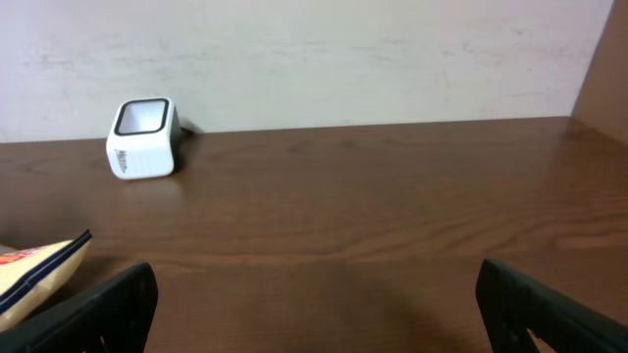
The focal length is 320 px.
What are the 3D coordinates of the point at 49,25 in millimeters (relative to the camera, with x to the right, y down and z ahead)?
(-409, -233, 493)

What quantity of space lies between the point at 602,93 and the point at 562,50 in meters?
0.094

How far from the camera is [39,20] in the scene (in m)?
0.489

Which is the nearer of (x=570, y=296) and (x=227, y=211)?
(x=570, y=296)

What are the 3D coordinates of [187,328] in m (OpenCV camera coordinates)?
(-0.099, 0.124, 0.255)

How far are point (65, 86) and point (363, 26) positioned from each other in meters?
0.513

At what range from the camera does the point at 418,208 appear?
14.60 inches

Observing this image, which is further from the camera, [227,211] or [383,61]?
[383,61]

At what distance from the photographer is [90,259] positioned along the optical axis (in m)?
0.328

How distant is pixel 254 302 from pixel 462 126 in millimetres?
466

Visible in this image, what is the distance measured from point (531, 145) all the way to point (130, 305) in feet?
1.861

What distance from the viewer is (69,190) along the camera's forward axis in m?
0.444

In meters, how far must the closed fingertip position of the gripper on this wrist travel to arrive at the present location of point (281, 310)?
0.190

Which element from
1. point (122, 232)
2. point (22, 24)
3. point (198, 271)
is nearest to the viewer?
point (198, 271)

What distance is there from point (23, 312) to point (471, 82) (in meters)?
0.629

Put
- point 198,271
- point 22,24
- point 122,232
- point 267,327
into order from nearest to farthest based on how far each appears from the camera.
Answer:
point 267,327
point 198,271
point 122,232
point 22,24

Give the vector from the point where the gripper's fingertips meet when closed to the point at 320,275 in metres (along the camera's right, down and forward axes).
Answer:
(0.009, 0.058, 0.201)

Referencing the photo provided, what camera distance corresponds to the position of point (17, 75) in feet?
1.750

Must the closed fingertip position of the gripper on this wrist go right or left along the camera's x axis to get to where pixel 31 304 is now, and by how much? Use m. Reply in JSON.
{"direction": "left", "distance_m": 0.212}

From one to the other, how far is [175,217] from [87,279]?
4.18 inches

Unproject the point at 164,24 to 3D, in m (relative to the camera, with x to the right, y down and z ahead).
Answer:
(-0.228, -0.236, 0.492)

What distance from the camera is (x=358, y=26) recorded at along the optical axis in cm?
49.4

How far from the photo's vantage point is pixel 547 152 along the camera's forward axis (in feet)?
1.537

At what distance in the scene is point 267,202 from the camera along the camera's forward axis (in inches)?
15.65

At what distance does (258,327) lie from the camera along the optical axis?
25.4cm

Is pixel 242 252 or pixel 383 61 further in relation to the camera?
pixel 383 61

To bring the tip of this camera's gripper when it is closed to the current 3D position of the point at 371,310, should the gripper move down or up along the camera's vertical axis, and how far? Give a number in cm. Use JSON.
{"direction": "down", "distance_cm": 7.7}
